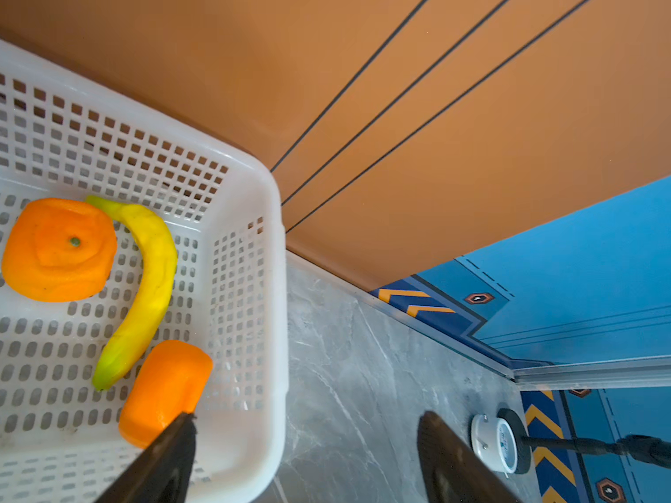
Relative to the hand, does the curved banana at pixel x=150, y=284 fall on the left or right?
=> left
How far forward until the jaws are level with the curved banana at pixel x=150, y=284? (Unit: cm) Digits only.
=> 16.4
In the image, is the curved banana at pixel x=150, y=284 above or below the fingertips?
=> above
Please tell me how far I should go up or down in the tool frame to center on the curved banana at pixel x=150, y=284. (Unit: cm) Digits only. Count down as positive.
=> 4.6
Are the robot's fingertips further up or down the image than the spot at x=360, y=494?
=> up
